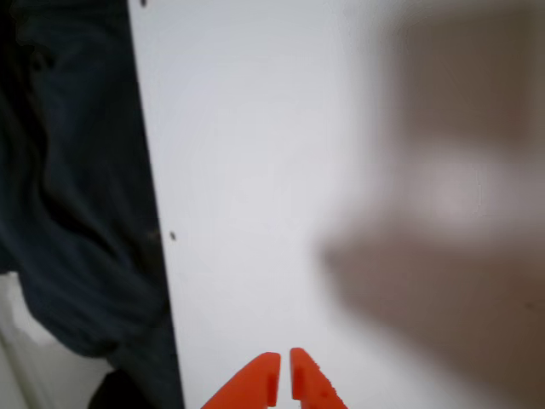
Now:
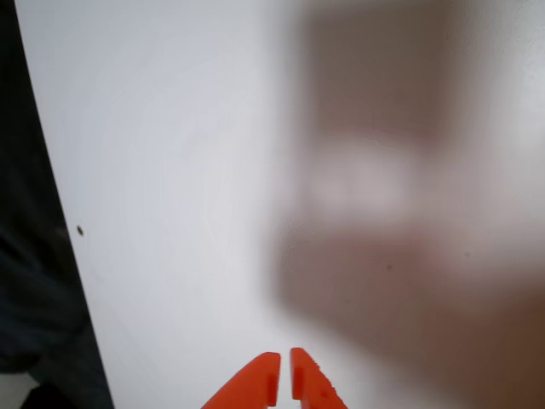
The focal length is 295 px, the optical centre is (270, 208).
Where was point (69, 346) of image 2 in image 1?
[145, 337]
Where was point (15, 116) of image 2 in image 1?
[120, 131]
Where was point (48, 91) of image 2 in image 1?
[157, 112]
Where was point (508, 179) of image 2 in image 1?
out of view
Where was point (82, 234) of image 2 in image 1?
[174, 239]
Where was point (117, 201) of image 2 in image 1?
[210, 212]
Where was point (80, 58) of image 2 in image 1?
[189, 84]
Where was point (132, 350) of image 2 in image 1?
[208, 351]
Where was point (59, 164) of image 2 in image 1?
[160, 176]
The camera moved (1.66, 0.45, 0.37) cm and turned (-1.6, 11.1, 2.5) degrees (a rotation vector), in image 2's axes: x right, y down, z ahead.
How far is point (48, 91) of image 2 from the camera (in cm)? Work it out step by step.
Match in image 1: (157, 112)
Lens distortion: small
Corrected for the turn = (157, 112) rotated by (1.6, -11.1, -2.5) degrees = (79, 99)
Disparity in x = 79 − 48 = 31 px
Pixels from centre = 79 − 270 = -191 px
Depth = (focal length × move right − pixels from centre × move ahead) / disparity = (295 × 1.66 − (-191) × 0.37) / 31 = (489.7 − (-70.67)) / 31 = 560.37 / 31 = 18.1 cm
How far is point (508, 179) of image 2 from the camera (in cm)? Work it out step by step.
Match in image 1: out of view, so can't triangulate
Estimated depth ≈ 7.8 cm
